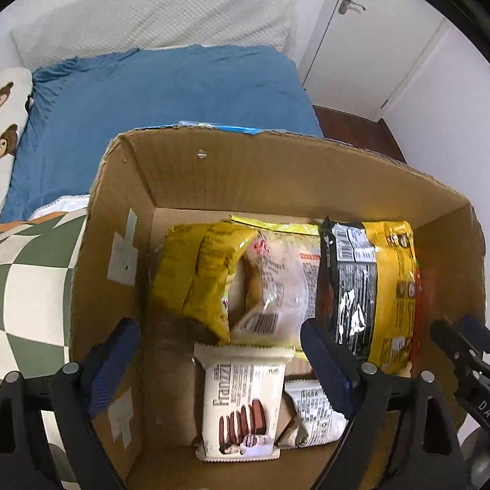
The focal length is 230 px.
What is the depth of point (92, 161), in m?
0.592
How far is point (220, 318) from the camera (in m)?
0.151
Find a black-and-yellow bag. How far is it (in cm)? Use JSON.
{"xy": [368, 287], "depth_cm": 17.1}
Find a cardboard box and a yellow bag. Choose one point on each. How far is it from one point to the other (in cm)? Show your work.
Cardboard box: pixel (254, 173), depth ≈ 14.8 cm
Yellow bag: pixel (194, 275), depth ≈ 15.3 cm
Offset across the image ≈ 7.9 cm
Depth offset = 15.3 - 14.8 = 0.5 cm
Distance = √(offset across the image² + depth offset²) = √(7.9² + 0.5²) = 7.9 cm
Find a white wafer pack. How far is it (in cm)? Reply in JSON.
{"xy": [243, 403], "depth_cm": 14.7}
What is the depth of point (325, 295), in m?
0.179
